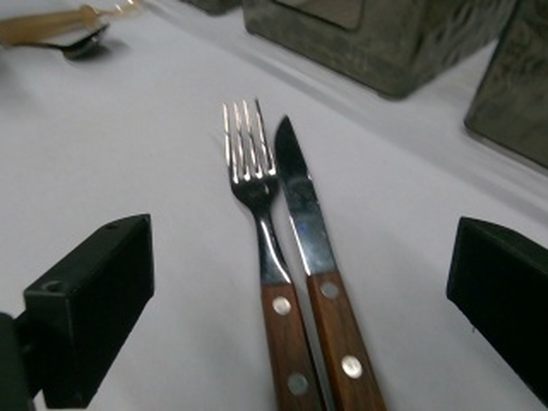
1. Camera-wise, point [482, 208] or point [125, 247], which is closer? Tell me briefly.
I'd say point [125, 247].
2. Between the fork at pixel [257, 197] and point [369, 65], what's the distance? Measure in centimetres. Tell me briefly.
Just about 11.3 centimetres.
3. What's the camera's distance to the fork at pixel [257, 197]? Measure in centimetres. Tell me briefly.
That's 17.4 centimetres.
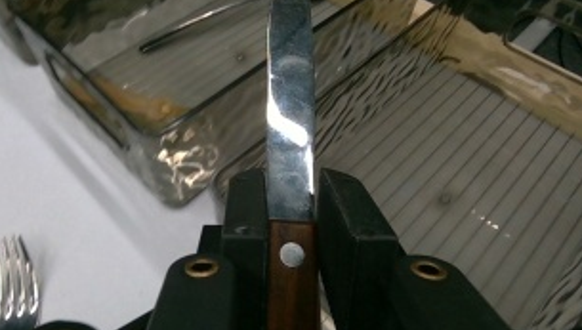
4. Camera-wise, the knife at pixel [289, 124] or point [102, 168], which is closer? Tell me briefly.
I'd say the knife at pixel [289, 124].
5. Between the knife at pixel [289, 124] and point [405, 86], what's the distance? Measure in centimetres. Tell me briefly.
Just about 24.3 centimetres.
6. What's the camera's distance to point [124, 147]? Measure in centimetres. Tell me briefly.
That's 23.6 centimetres.
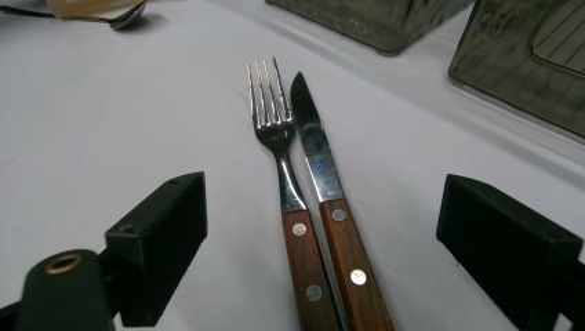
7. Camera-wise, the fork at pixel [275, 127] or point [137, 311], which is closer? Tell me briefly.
I'd say point [137, 311].
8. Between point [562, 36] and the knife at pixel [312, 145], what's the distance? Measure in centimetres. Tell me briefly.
Just about 12.7 centimetres.
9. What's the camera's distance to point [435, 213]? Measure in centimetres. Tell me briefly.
That's 13.7 centimetres.
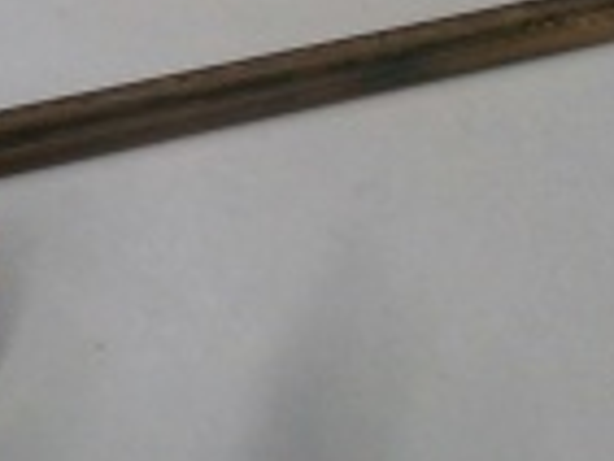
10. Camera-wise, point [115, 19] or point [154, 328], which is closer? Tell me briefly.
I'd say point [154, 328].
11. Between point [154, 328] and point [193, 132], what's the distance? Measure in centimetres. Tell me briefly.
Just about 4.4 centimetres.
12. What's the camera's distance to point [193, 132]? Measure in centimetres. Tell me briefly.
That's 18.3 centimetres.
